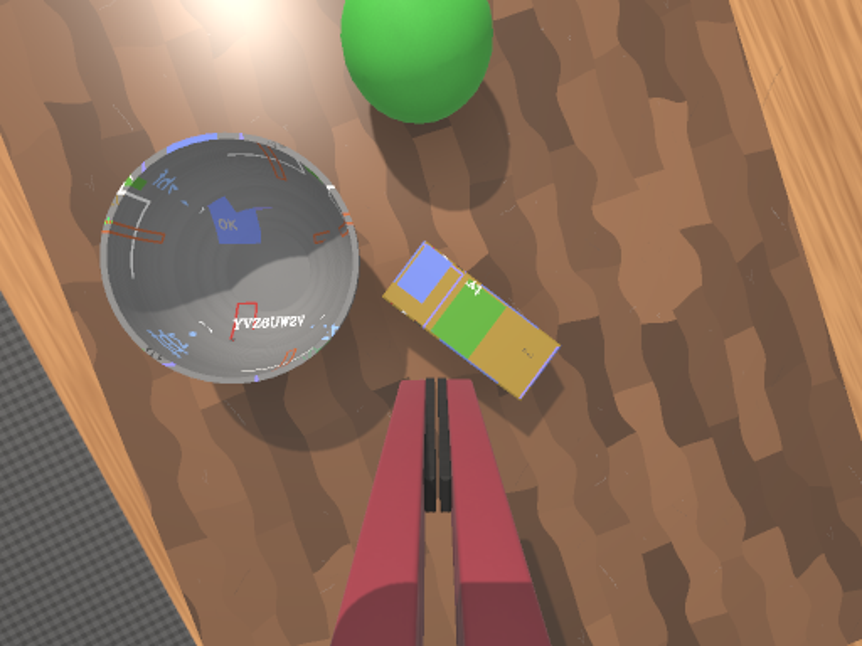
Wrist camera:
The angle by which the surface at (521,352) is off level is 0°.
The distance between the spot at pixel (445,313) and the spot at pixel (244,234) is 4.3in.
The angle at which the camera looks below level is 85°.
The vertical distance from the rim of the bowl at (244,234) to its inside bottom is 2.0in.
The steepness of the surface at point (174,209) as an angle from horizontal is 66°.
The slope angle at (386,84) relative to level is 66°.
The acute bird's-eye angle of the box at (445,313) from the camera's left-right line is 37°.
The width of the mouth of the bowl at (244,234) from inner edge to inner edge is 3.7in.
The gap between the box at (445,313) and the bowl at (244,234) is 0.5in.
